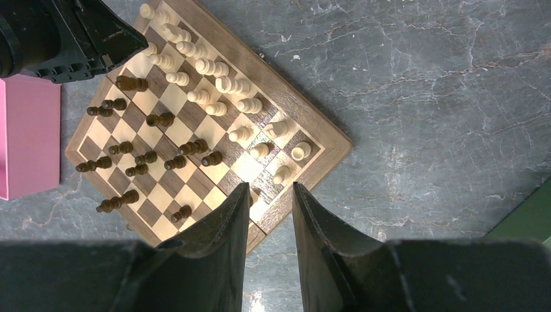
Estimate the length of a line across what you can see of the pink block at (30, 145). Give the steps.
True size ≈ 16.6 cm
Edge pixels: (30, 77), (30, 194)
Size in the image = 194 - 77 = 117 px
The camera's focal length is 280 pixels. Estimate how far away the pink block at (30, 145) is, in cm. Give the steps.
Depth = focal length · true size / size in the image = 280 · 16.6 / 117 = 39.7 cm
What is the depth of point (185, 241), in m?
0.075
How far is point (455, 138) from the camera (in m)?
0.279
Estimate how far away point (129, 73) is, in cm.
34.7
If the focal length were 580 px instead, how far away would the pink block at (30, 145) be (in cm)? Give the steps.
Depth = focal length · true size / size in the image = 580 · 16.6 / 117 = 82.3 cm
